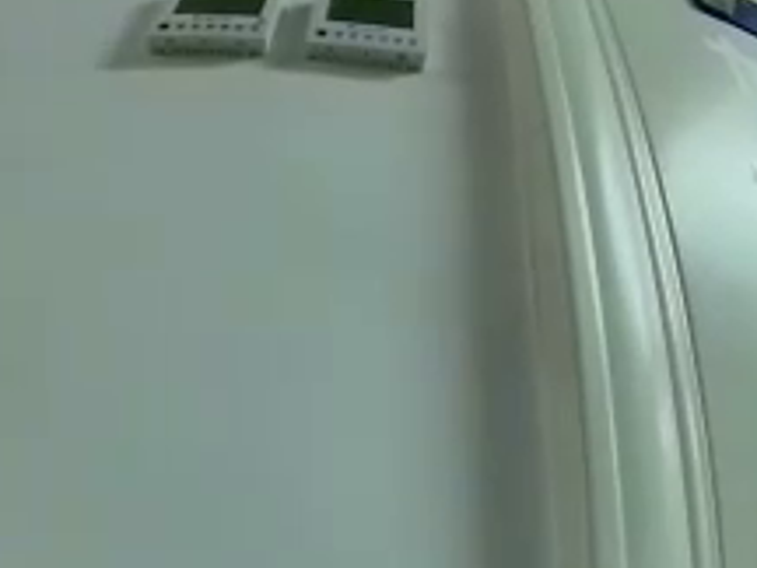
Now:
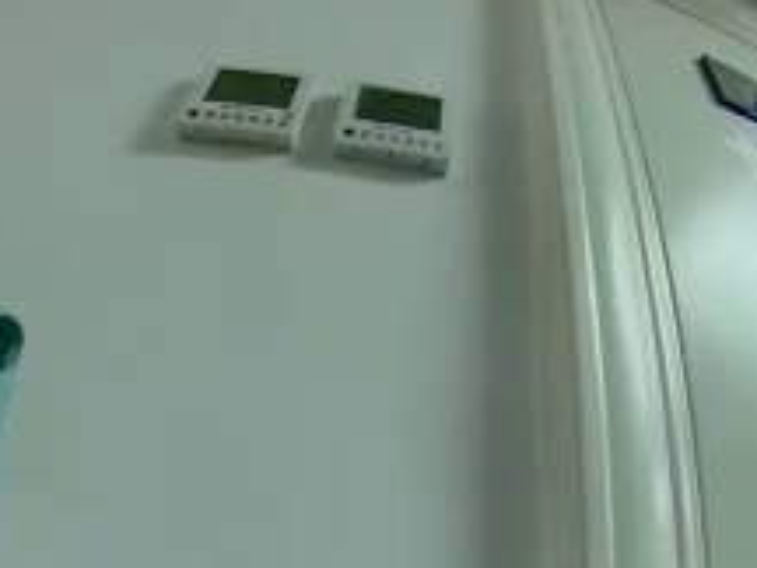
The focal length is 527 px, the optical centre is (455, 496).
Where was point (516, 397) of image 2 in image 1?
[506, 277]
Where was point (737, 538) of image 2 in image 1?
[738, 418]
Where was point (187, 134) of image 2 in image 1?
[158, 47]
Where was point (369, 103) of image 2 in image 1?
[341, 6]
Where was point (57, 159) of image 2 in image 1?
[28, 82]
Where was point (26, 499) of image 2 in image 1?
[11, 402]
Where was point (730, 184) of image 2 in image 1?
[713, 82]
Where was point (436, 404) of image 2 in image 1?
[425, 285]
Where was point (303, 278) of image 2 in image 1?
[283, 171]
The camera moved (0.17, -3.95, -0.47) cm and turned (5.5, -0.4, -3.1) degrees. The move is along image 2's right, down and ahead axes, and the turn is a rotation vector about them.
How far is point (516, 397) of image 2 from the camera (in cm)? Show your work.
In image 1: (506, 277)
Lens distortion: too large to triangulate
Depth by eye ≈ 32.0 cm
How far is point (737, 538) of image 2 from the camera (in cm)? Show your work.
In image 1: (738, 418)
Lens distortion: too large to triangulate
Depth by eye ≈ 34.2 cm
